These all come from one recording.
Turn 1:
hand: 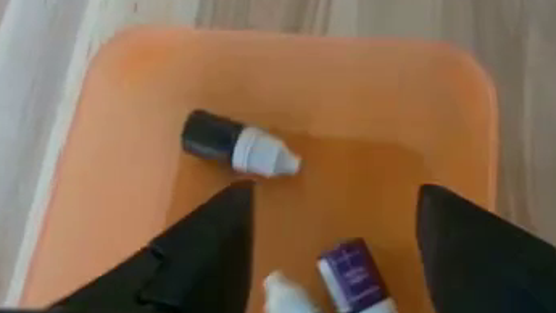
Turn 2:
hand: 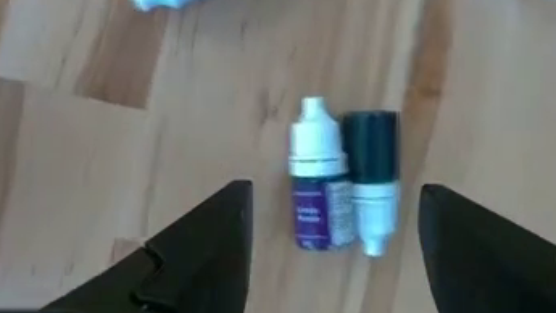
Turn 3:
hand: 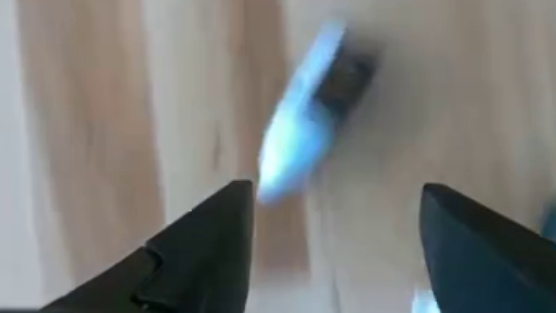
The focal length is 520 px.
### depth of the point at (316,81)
~5.5 inches

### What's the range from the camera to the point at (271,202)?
~6.4 inches

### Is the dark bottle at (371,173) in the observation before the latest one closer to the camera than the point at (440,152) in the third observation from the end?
yes

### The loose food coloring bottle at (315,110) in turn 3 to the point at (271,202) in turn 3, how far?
~1.4 inches

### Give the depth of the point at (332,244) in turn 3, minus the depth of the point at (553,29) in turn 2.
-2.0 inches

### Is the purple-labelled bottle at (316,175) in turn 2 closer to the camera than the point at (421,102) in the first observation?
yes

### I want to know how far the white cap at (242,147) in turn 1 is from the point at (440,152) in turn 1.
~3.1 inches

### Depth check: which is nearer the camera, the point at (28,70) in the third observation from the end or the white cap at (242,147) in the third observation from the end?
the white cap at (242,147) in the third observation from the end

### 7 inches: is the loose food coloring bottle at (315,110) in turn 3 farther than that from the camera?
no

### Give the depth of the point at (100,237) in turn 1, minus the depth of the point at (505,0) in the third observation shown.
3.0 inches

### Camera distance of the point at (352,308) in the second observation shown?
~7.4 inches

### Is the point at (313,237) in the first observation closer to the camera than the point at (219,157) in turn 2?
no

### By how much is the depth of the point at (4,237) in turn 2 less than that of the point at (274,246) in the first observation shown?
2.2 inches

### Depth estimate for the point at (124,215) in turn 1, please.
~8.8 inches

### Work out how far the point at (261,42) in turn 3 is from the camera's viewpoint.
~6.3 inches

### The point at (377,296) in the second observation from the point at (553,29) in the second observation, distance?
~5.1 inches

